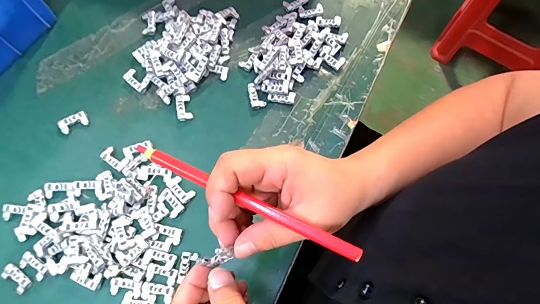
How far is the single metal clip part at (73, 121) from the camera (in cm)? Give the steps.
Opposite edges: (58, 128), (87, 114)
Physical size parallel to the image plane ≈ 3.6 cm
Size in pixels = √((87 - 58)² + (128 - 114)²) = 32 px
Focal length ≈ 320 px
Depth = focal length · physical size / size in pixels = 320 · 3.6 / 32 = 36.0 cm
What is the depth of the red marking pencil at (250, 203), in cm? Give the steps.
Opposite edges: (137, 147), (361, 256)
Physical size parallel to the image plane ≈ 16.4 cm
Size in pixels = √((361 - 137)² + (256 - 147)²) = 249 px
Depth = focal length · physical size / size in pixels = 320 · 16.4 / 249 = 21.1 cm
